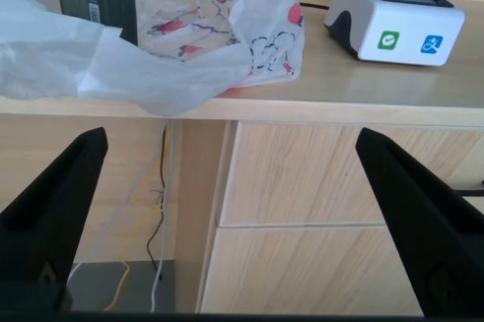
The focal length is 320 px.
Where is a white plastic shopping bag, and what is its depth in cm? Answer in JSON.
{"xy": [209, 56], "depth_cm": 20.2}
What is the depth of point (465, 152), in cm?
30.3
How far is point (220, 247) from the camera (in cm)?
36.0
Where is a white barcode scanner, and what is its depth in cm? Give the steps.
Pixel: (393, 23)
Opposite edges: (328, 12), (460, 27)
Span in pixels = √((460 - 328)² + (27 - 12)²) = 133 px
Physical span ≈ 13.5 cm
Depth = focal length × physical span / span in pixels = 320 × 13.5 / 133 = 32.5 cm
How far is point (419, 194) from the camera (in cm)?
9.1
